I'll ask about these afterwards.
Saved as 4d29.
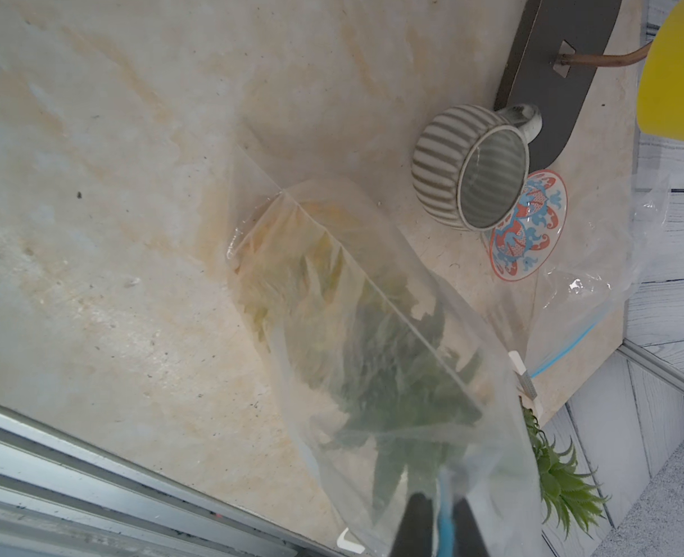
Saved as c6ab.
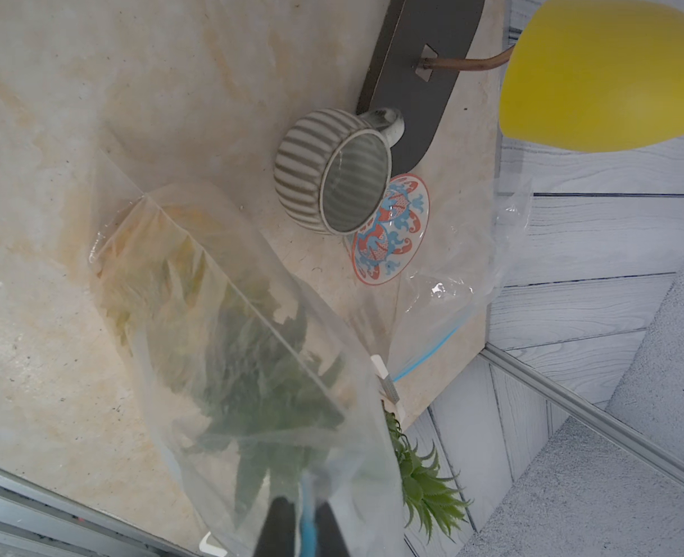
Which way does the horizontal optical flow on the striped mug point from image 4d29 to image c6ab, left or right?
Left
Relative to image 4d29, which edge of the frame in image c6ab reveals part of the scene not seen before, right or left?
Right
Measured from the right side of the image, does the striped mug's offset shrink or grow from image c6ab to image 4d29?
Shrink
